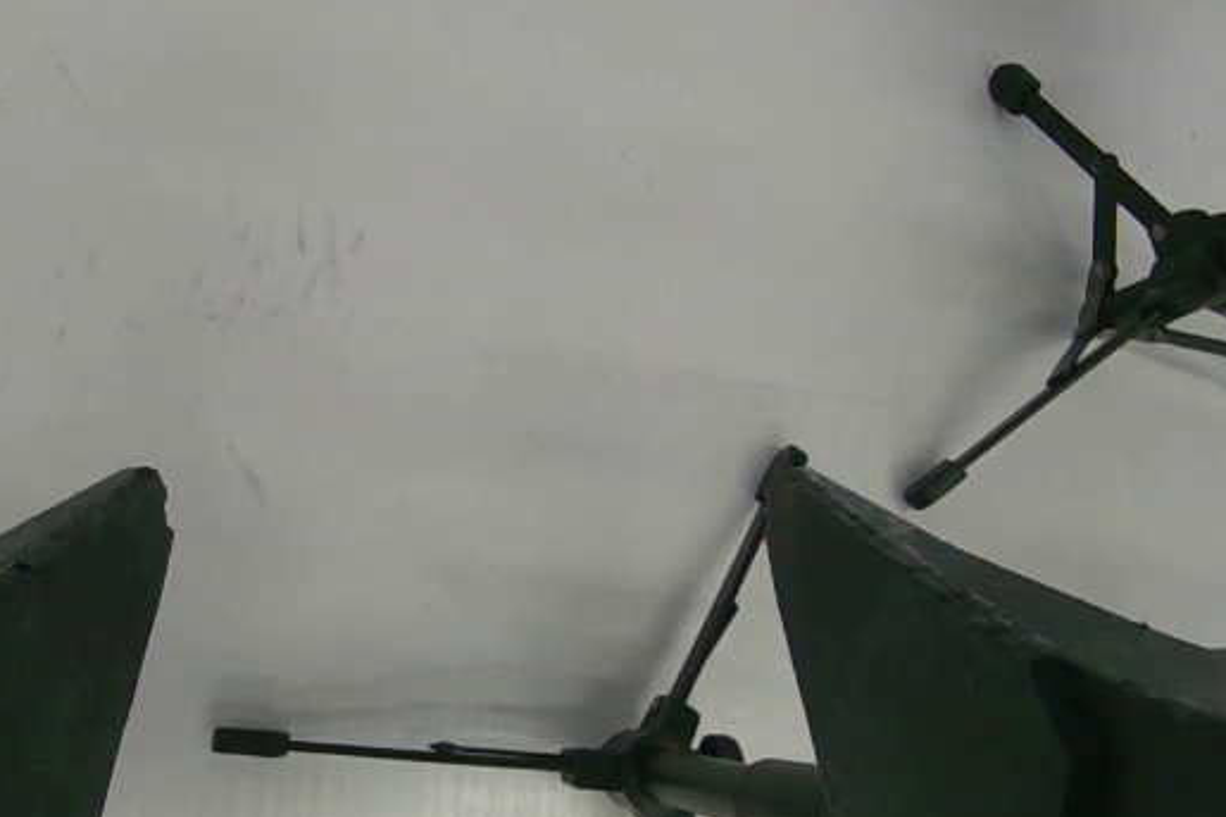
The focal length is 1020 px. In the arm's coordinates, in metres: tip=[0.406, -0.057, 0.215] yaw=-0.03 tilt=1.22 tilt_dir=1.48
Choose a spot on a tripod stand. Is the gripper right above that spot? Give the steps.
Tripod stand: at (1215, 248)
Where the gripper would land: (371, 621)
Gap right in the image ≈ 0.270 m
Gap up in the image ≈ 0.118 m
Image right, in the arm's axes = (cos(yaw), sin(yaw)) = (cos(-0.03), sin(-0.03)) = (1.000, -0.030)
Image up, in the arm's axes = (-sin(yaw), cos(yaw)) = (0.030, 1.000)
Move = gap right · image right + gap up · image up = 0.270 · (1.000, -0.030) + 0.118 · (0.030, 1.000) = (0.274, 0.110) m
Target = tip + move = (0.406, -0.057) + (0.274, 0.110) = (0.680, 0.053) m
Distance to move = √(0.274² + 0.110²) = 0.295 m
Lined up (within 0.02 m)? 0.295 ≥ 0.02, so no
